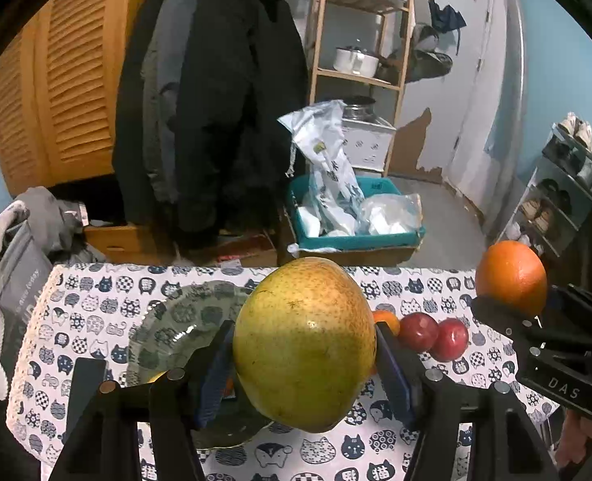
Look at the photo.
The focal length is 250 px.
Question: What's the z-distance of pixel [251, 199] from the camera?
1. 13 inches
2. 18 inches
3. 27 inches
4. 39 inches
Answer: 3

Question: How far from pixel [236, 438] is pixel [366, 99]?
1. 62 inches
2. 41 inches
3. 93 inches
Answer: 2

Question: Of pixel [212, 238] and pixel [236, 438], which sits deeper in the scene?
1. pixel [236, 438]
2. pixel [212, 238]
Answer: 2

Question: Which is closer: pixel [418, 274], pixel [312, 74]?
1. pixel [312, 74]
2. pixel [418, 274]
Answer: 2

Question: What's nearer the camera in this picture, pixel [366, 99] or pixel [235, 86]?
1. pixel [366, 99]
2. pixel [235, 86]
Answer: 2

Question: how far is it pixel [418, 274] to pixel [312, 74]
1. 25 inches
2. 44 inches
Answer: 1

